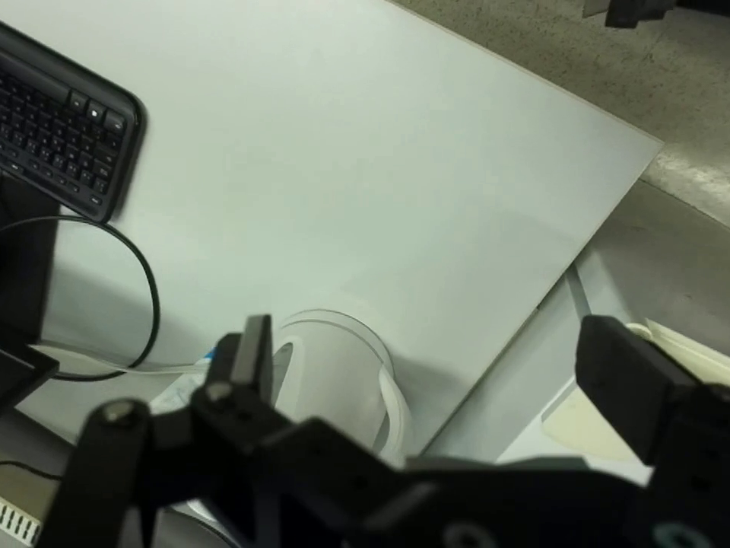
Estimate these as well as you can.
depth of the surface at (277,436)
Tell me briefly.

Roughly 9.5 cm from the viewpoint.

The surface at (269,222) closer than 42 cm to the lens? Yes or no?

No.

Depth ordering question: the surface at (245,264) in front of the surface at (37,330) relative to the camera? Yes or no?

Yes.

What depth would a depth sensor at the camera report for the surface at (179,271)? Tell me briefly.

70.1 cm or so.

